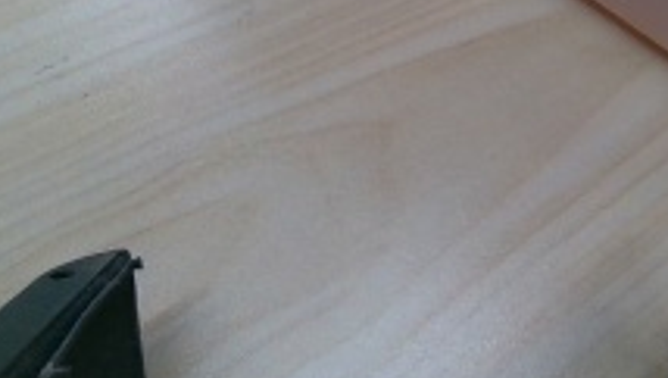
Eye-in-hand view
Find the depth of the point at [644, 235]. Around 0.115 m
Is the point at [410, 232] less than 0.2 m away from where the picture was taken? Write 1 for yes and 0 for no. 1
